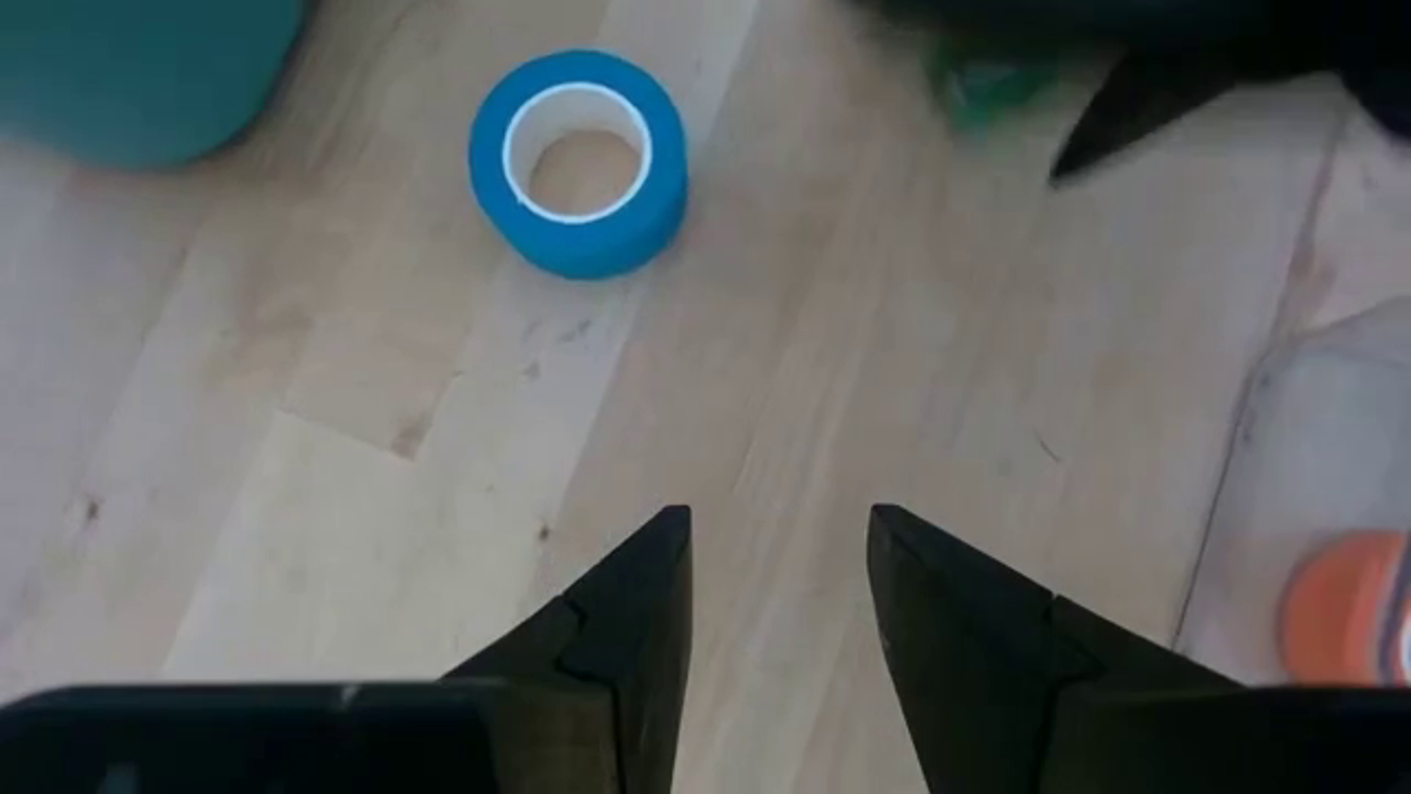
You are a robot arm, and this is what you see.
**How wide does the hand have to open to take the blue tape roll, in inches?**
Close to 2.4 inches.

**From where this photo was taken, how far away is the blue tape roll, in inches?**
Around 8.1 inches.

